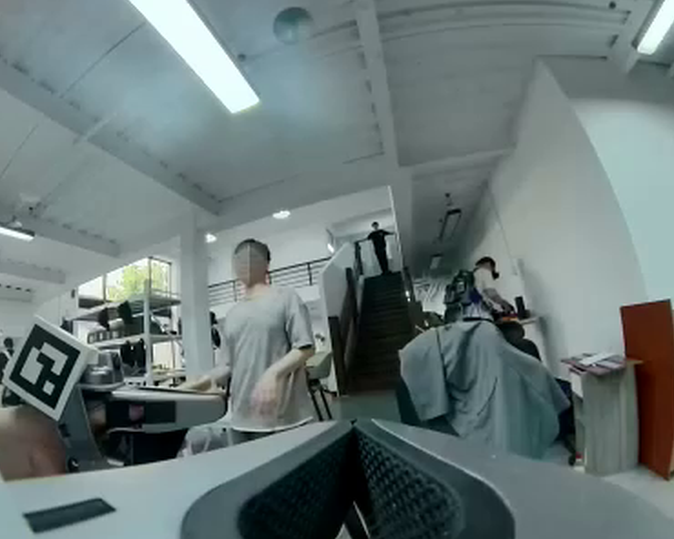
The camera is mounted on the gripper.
| Euclidean the surface at 99,244–the surface at 359,366 | 4.80 m. |
| camera-to-surface at 184,210 distance | 3.07 m. |
| camera depth of the surface at 467,141 | 2.58 m. |
| the surface at 345,290 distance from viewpoint | 6.17 m. |
| real distance the surface at 184,210 to the surface at 467,141 | 3.26 m. |
| the surface at 359,366 distance to camera | 5.15 m. |
| the surface at 115,137 camera distance | 1.83 m. |
